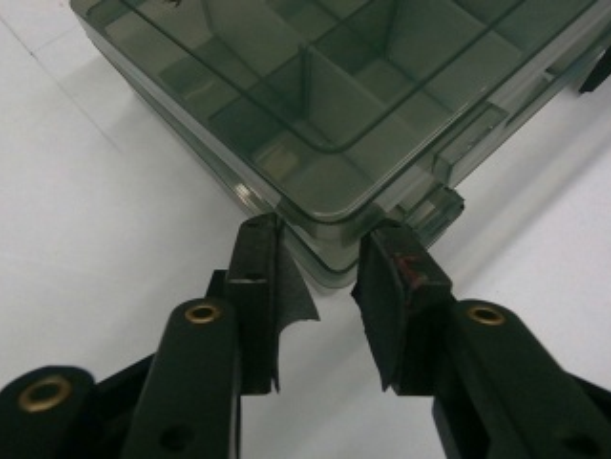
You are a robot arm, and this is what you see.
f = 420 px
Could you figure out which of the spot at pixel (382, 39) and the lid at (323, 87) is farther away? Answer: the spot at pixel (382, 39)
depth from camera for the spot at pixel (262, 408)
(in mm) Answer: 140 millimetres
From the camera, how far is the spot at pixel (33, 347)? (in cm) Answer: 14.3 centimetres
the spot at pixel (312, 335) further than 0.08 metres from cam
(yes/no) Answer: yes
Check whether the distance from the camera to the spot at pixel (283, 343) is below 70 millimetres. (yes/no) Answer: no
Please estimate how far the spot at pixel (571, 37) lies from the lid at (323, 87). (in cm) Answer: 8.0 centimetres
